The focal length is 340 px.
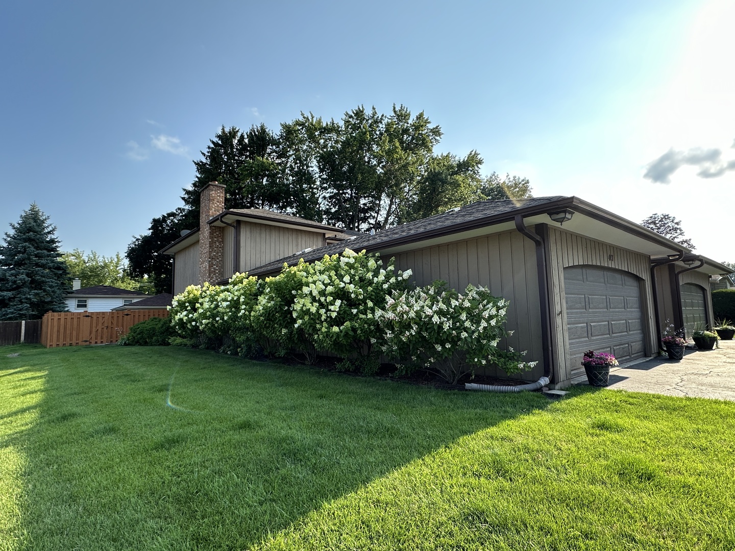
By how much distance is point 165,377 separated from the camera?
6160mm

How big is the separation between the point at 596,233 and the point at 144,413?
7.45m

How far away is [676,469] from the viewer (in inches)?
93.1

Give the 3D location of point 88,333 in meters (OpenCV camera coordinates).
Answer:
(-11.03, 2.29, 13.49)

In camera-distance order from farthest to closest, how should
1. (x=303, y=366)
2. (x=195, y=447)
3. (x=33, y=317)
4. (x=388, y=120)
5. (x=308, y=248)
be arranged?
1. (x=388, y=120)
2. (x=33, y=317)
3. (x=308, y=248)
4. (x=303, y=366)
5. (x=195, y=447)

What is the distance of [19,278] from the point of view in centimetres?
1742

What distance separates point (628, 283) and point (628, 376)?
2.92m

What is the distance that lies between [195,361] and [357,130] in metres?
21.7

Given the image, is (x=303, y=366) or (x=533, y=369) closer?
(x=533, y=369)

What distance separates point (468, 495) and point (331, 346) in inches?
155

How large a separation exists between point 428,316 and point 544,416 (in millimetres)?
1826

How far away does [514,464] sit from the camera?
2.46 m

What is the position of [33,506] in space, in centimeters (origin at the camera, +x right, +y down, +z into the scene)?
(-204, 141, 209)

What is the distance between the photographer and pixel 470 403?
4.12 meters

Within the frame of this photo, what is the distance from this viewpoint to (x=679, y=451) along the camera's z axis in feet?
8.76

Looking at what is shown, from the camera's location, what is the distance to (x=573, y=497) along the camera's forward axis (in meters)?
2.04

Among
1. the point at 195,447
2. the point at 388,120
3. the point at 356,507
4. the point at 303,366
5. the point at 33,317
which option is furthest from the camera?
the point at 388,120

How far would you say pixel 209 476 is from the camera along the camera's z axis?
7.87ft

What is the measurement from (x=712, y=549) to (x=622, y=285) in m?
7.25

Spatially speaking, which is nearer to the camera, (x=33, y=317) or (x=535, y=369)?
(x=535, y=369)

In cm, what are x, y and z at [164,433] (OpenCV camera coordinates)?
(-193, 151, 325)

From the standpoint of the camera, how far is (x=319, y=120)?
84.1ft

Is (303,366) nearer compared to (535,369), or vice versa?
(535,369)
